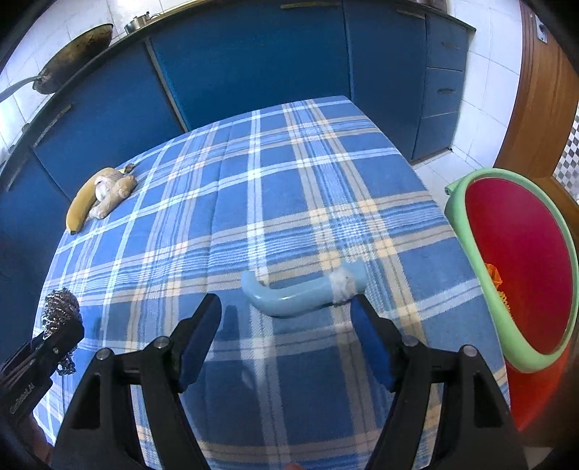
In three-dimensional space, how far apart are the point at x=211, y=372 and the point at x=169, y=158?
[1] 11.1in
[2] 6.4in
[1] 11.1in
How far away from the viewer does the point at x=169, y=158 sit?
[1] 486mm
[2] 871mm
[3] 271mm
[3] 271mm
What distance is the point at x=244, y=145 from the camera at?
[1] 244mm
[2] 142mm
[1] 244mm
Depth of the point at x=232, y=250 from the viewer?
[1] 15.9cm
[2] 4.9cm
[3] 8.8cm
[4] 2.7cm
[1] 15.9cm
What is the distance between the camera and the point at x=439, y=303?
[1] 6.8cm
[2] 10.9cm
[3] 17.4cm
[2] 10.9cm
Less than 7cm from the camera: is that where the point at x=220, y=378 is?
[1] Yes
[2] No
[2] No
